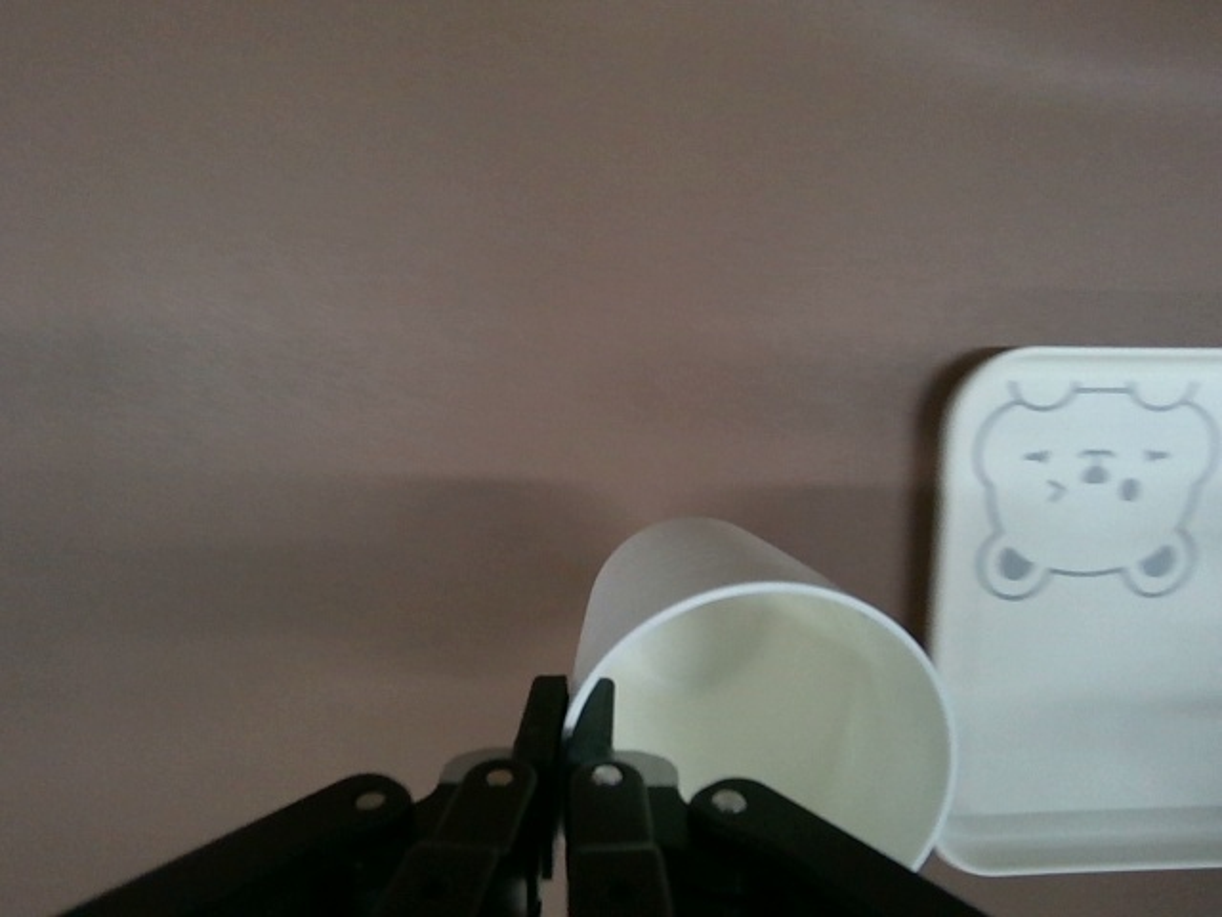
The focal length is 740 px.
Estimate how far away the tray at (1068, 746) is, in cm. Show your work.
Actual size ~ 22.0 cm
Opposite edges: (1075, 348), (1075, 872)
Size in the image = 872 - 348 = 524 px
Depth = focal length * actual size / size in the image = 740 * 22.0 / 524 = 31.1 cm
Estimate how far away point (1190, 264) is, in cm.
29.3
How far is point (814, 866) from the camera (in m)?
0.095
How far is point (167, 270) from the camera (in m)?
0.270
